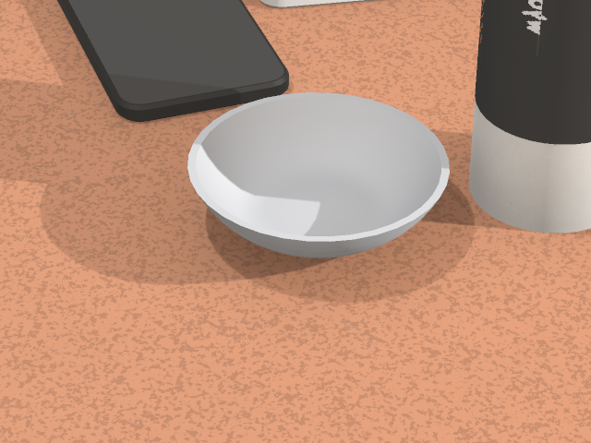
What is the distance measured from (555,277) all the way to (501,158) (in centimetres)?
4.9

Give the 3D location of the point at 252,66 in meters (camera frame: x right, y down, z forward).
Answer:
(-0.017, -0.063, 0.921)

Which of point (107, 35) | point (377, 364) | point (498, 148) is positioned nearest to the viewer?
point (377, 364)

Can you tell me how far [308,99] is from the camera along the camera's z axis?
0.873 meters

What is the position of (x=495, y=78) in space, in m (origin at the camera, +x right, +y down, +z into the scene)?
(0.072, -0.052, 0.821)

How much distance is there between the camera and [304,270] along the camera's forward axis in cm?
82.5

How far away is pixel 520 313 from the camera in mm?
806

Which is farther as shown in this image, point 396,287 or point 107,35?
point 107,35

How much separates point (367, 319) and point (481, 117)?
0.093 meters

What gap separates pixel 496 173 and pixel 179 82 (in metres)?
0.144

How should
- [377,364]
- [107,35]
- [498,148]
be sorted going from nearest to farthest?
1. [377,364]
2. [498,148]
3. [107,35]

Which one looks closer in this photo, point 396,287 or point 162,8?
point 396,287

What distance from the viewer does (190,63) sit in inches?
36.31

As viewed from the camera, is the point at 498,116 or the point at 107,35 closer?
the point at 498,116

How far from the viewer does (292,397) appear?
2.518 feet

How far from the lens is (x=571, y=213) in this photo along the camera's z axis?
84.1cm

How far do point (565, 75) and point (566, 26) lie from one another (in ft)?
0.066

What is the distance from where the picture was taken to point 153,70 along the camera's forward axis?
3.010 ft

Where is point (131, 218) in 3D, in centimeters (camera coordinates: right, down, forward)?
(-6.1, -0.1, 84.9)

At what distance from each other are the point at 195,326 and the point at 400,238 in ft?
0.300

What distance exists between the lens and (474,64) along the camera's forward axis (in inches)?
37.02

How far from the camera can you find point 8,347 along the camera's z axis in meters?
0.787
